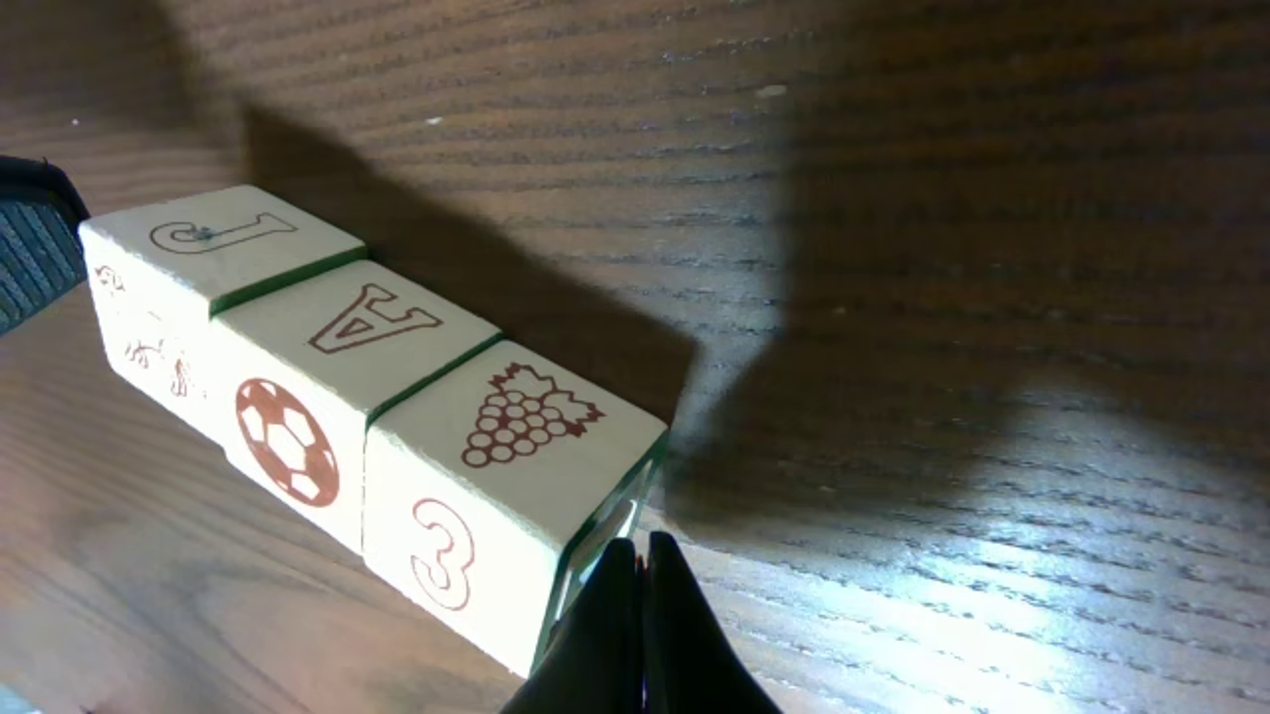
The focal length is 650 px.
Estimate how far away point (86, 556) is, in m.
0.268
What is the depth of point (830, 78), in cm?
6.8
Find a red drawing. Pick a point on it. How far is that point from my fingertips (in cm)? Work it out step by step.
Where the fingertips would meet: at (627, 590), depth ≈ 9.5 cm
Red drawing: at (284, 437), depth ≈ 9.1 cm
Ahead = object depth - fingertip depth = 9.1 - 9.5 = -0.4 cm
Right of the fingertips ≈ -4.9 cm
Down from the fingertips ≈ -2.3 cm
Straight-line distance = √(ahead² + right² + down²) = √((-0.4)² + (-4.9)² + (-2.3)²) = 5.4 cm
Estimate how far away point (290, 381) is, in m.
0.086
